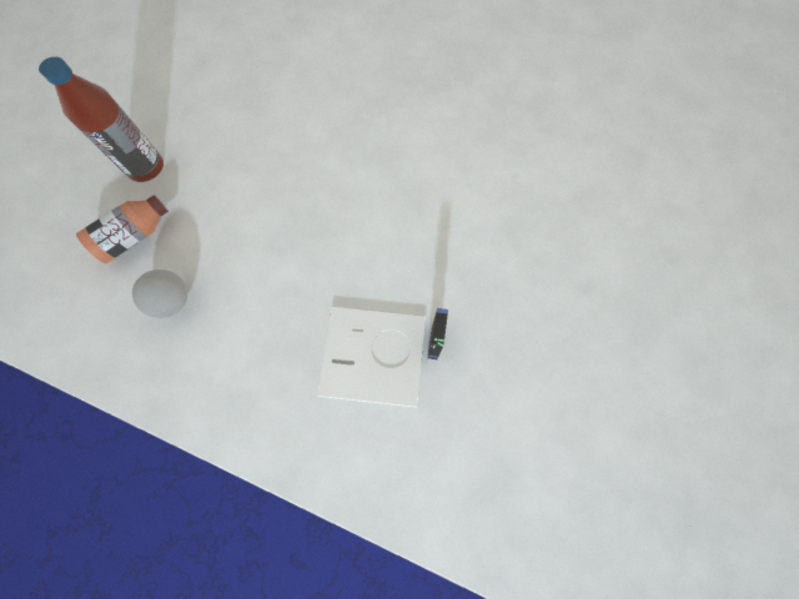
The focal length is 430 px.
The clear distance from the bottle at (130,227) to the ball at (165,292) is 67 millimetres.
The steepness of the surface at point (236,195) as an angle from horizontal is 0 deg.
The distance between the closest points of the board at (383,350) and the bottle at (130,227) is 288 millimetres.
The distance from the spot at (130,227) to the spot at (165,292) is 126 millimetres.
